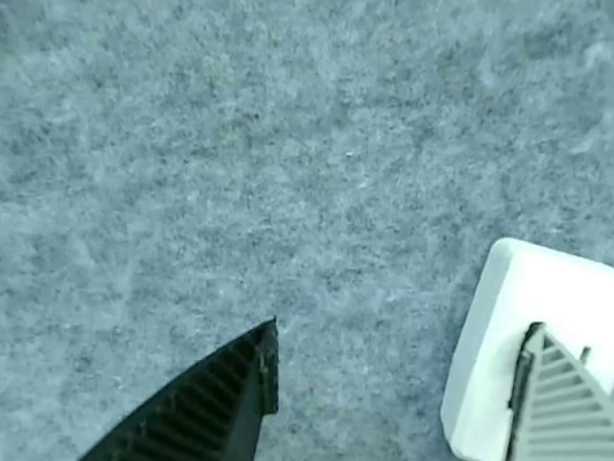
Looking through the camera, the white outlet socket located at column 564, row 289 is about 123 millimetres away.
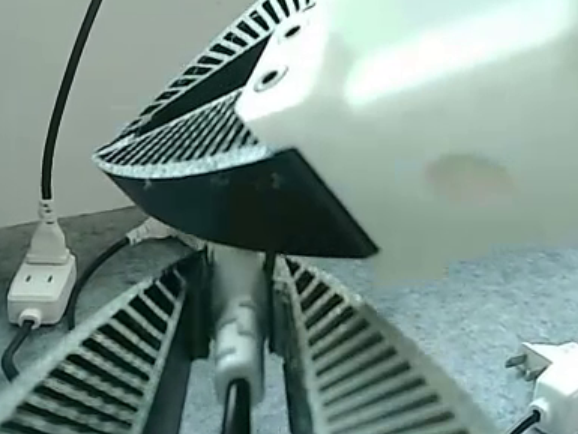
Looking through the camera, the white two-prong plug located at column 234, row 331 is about 114 millimetres away.
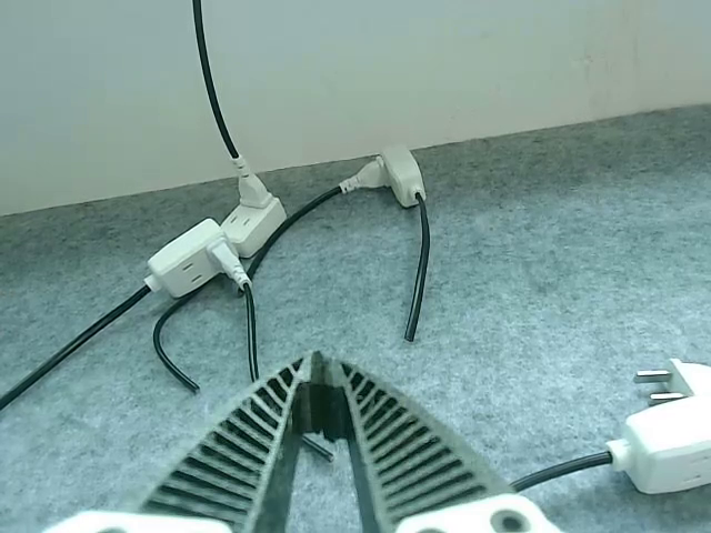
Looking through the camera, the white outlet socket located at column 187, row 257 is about 305 millimetres away.
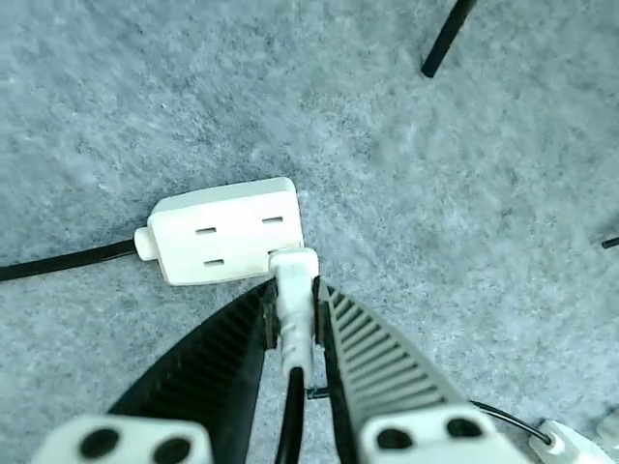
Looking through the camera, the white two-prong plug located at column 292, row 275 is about 135 millimetres away.
